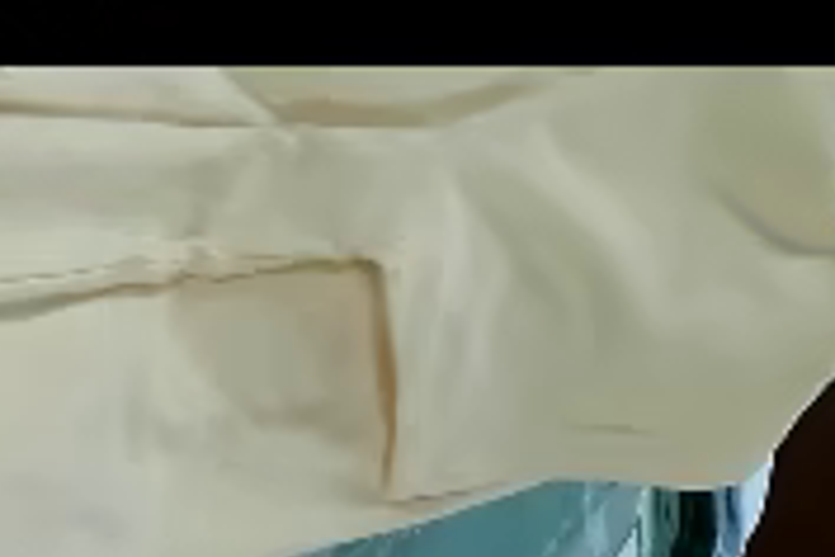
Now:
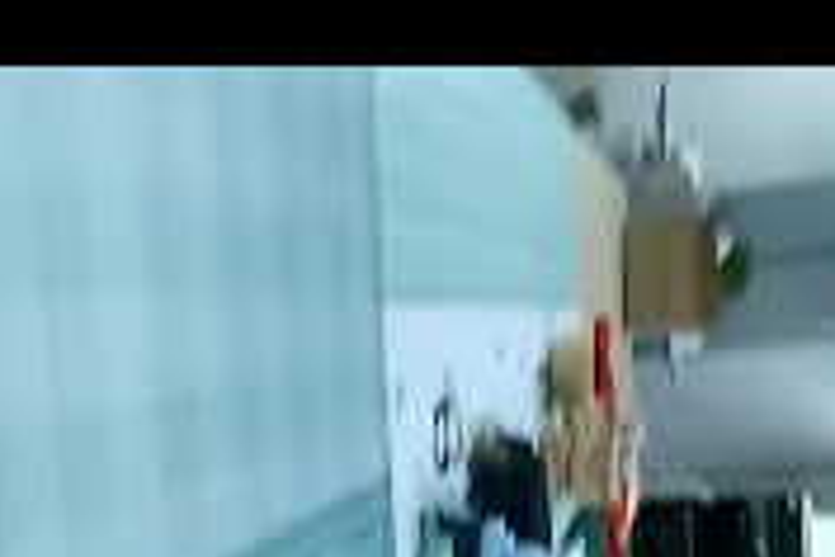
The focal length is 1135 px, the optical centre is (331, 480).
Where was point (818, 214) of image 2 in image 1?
out of view
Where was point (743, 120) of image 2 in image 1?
out of view
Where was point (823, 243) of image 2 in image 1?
out of view
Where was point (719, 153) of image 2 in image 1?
out of view
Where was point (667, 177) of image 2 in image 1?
out of view
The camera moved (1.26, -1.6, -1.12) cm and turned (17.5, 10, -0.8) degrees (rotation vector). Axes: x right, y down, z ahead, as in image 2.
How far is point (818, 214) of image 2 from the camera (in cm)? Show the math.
Match in image 1: out of view, so can't triangulate
Depth by eye: about 474.7 cm
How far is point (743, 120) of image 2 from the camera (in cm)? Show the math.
Match in image 1: out of view, so can't triangulate
Depth by eye: about 475.5 cm
